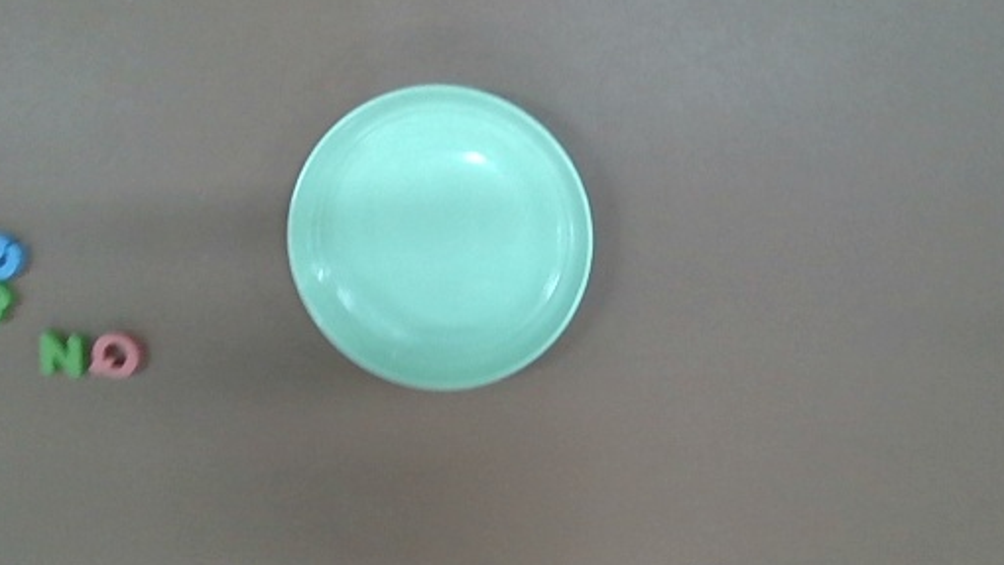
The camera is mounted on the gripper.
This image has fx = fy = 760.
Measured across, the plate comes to 19.7 centimeters.
